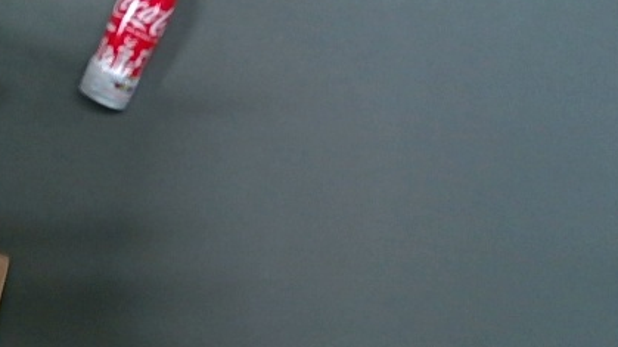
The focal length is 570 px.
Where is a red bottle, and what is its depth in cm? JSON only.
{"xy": [143, 6], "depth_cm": 55.8}
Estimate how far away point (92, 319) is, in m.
0.709
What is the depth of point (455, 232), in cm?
66.5
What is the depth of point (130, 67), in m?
0.582
